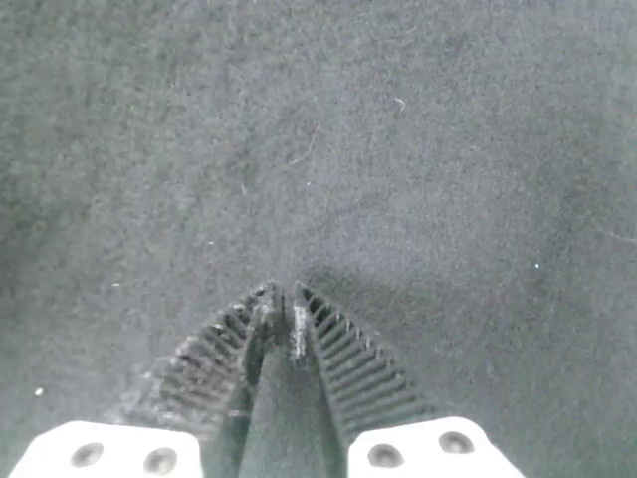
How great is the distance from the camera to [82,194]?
0.433ft

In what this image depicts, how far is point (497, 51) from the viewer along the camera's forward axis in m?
0.149

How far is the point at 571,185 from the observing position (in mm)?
150

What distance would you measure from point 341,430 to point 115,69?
0.388 feet

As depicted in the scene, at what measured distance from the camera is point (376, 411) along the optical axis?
85mm

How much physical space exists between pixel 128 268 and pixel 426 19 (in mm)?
121

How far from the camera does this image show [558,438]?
147 mm

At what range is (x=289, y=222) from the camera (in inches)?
5.44

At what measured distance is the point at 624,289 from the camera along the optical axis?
152 mm

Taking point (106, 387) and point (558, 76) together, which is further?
point (558, 76)

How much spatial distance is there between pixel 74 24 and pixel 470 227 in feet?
0.445

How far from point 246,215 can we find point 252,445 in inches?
2.64

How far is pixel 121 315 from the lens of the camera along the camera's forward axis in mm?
131

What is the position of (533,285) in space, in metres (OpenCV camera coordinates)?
(0.072, 0.017, 0.147)

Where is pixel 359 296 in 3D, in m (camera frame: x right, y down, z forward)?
(0.015, 0.020, 0.140)

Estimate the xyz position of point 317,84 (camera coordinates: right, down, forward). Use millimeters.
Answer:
(1, -46, 142)

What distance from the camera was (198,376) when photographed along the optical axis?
0.091m

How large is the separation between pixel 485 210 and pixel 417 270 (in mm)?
30

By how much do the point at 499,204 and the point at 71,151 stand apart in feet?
0.433
